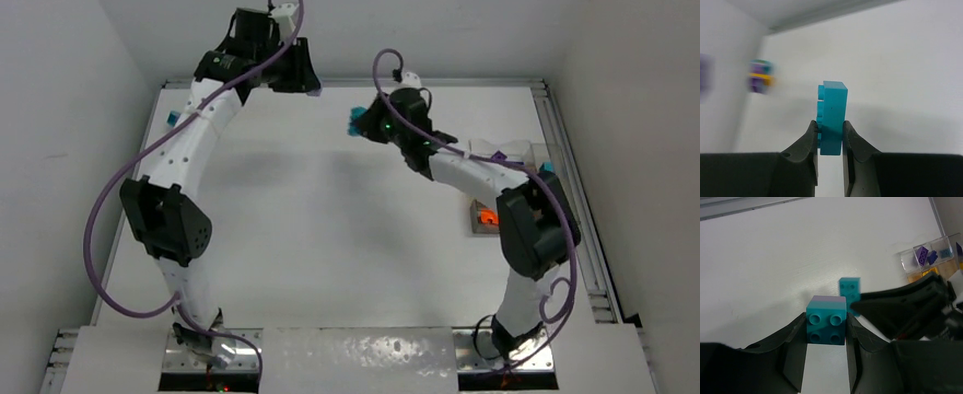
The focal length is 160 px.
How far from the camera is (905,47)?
316 millimetres

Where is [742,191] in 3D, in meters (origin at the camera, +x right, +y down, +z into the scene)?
(-0.017, 0.017, 0.030)

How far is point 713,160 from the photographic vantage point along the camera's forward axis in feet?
0.110

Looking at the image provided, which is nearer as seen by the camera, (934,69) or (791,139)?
(934,69)

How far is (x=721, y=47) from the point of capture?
0.612 m

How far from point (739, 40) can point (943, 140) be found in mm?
760

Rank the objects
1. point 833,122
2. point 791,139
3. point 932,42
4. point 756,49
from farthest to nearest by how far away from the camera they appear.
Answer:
1. point 756,49
2. point 791,139
3. point 932,42
4. point 833,122

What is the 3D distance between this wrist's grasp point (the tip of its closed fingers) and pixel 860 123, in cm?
19.7

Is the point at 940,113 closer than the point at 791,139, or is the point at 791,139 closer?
the point at 940,113

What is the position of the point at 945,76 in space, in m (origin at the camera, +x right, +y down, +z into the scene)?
(0.185, -0.038, 0.266)

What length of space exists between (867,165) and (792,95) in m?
0.456

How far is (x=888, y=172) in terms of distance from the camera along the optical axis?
0.128 ft

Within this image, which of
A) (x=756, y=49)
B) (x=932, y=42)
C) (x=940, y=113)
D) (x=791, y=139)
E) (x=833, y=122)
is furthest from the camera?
(x=756, y=49)

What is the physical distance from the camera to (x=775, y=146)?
0.475m

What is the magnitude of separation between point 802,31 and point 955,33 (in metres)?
0.412

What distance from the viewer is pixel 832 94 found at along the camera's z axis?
13.5 centimetres

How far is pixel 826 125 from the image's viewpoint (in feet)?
0.456

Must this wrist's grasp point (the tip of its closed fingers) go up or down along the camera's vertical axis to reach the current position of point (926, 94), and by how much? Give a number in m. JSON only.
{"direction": "up", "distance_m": 0.031}

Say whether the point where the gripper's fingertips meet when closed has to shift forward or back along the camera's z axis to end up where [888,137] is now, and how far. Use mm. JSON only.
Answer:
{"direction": "forward", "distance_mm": 148}

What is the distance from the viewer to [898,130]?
0.951ft

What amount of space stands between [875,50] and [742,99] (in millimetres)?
601

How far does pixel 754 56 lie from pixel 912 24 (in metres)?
0.644

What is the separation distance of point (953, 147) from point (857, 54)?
0.256 m

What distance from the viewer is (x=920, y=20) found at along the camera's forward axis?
1.020ft

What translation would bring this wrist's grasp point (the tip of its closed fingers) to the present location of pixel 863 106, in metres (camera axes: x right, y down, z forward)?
(0.064, -0.008, 0.192)

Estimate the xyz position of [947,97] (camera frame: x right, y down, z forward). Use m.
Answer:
(0.184, -0.003, 0.257)

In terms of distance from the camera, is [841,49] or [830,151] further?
[841,49]
